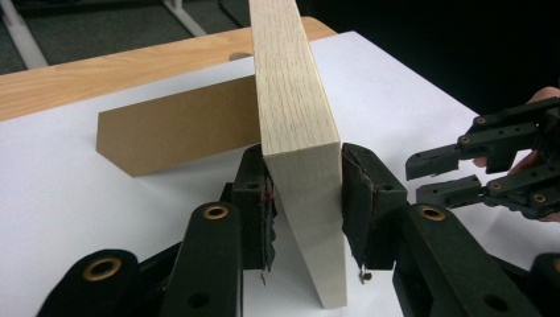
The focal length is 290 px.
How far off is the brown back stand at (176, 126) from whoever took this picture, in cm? Its depth is about 24.8cm.
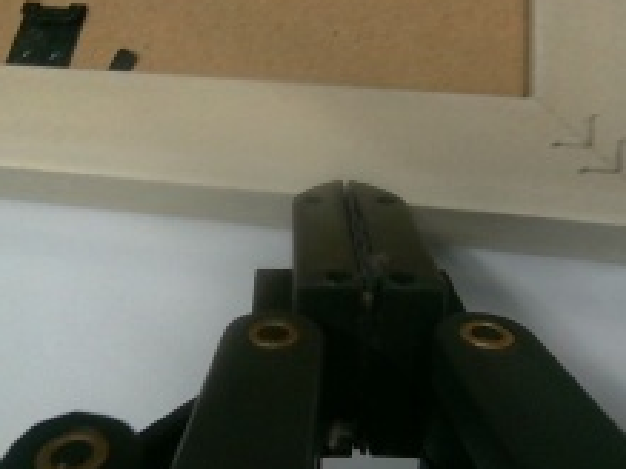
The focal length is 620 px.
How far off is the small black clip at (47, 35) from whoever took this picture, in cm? Its depth is about 13.1cm.
